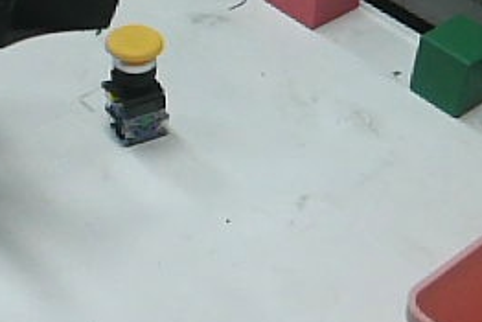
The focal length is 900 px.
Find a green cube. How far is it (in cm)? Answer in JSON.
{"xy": [462, 52], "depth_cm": 66.0}
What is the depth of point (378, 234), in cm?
60.0
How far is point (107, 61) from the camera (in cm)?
70.0
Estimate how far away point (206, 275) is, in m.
0.565
